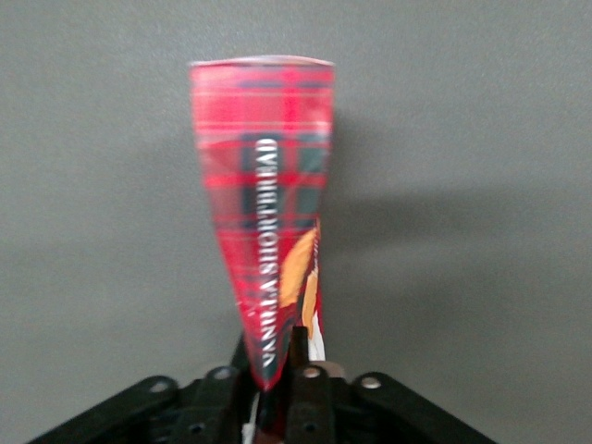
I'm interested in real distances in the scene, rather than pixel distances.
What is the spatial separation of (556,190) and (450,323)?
0.329 ft

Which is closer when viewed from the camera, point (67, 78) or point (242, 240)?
point (242, 240)

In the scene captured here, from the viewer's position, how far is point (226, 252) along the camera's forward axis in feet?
0.37

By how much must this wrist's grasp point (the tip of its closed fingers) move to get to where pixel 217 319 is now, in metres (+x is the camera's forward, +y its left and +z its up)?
(0.065, 0.039, -0.007)

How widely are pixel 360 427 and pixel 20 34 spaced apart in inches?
9.81

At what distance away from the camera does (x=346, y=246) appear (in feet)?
0.71

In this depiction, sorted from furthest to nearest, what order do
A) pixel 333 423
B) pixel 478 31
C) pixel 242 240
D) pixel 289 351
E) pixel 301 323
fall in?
pixel 478 31 > pixel 301 323 > pixel 289 351 > pixel 242 240 > pixel 333 423

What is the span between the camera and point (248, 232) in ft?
0.36

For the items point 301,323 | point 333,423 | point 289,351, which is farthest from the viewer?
point 301,323

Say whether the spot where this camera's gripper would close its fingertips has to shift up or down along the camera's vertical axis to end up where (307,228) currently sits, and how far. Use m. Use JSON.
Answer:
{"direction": "up", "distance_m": 0.052}

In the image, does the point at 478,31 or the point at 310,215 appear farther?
the point at 478,31

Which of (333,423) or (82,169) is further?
(82,169)

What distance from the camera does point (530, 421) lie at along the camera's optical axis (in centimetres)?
24.1

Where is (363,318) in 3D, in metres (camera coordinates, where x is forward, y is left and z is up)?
(0.226, -0.041, -0.058)

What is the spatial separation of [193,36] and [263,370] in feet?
0.57

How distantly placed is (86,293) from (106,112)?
4.44 inches

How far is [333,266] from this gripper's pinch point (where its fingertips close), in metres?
0.07

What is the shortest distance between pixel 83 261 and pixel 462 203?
0.760 ft

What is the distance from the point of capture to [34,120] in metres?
0.20

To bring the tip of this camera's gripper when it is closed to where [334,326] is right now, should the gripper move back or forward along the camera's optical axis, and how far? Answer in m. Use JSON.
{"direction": "forward", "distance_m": 0.064}

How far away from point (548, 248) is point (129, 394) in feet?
0.76

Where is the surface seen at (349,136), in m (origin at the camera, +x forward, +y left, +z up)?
(0.202, -0.028, 0.051)

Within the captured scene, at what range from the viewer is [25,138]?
8.06 inches

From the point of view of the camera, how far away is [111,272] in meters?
0.22

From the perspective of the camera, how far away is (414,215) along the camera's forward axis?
0.21m

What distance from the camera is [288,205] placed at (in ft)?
0.36

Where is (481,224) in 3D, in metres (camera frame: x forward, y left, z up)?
(0.212, -0.108, 0.002)
